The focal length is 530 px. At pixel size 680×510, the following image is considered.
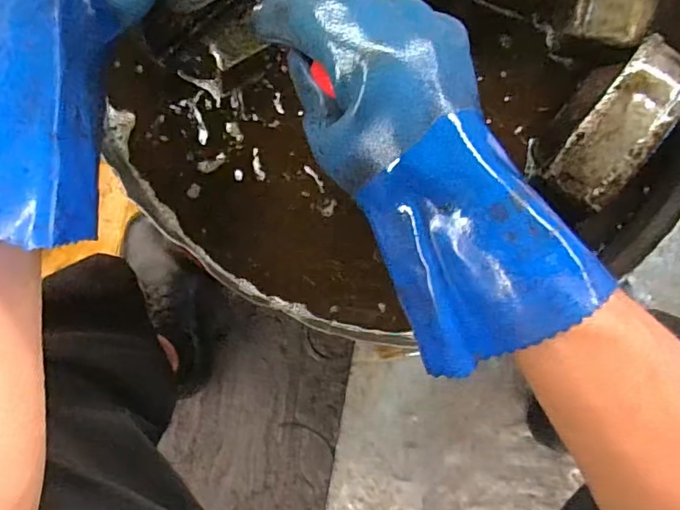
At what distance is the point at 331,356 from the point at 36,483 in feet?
1.87

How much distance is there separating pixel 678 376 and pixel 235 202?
1.243 ft

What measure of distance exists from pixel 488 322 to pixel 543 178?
247 mm

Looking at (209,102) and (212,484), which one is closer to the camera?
(209,102)

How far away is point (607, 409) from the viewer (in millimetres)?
239

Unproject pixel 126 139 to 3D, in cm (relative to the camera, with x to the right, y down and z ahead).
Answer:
(-19.8, -10.7, 49.2)

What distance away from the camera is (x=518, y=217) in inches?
9.55

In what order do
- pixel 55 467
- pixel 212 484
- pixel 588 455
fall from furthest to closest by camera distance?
1. pixel 212 484
2. pixel 55 467
3. pixel 588 455

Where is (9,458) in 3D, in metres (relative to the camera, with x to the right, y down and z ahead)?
(-0.145, 0.089, 0.232)

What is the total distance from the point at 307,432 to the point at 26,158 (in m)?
0.67

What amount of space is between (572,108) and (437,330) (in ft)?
1.00

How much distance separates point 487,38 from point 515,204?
0.35 meters

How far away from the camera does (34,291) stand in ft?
0.81

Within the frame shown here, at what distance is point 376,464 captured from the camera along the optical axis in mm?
806

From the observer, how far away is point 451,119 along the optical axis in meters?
0.24

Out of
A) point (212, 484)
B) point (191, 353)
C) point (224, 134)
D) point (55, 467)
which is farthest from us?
point (212, 484)

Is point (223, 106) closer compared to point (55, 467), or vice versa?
point (55, 467)

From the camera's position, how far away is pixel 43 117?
0.21 meters

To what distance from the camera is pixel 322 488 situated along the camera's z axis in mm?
802

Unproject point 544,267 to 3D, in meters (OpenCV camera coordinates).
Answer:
(0.093, 0.005, 0.241)

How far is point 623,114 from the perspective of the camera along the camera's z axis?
17.21 inches

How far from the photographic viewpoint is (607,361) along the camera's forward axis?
241 millimetres

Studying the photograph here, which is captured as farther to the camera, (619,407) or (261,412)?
(261,412)
